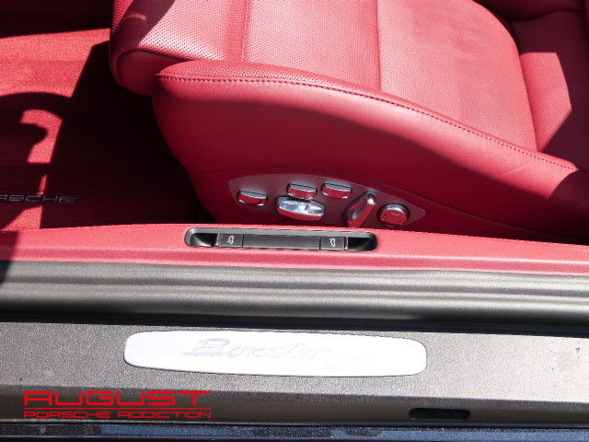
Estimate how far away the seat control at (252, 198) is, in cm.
118.0
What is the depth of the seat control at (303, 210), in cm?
117.5
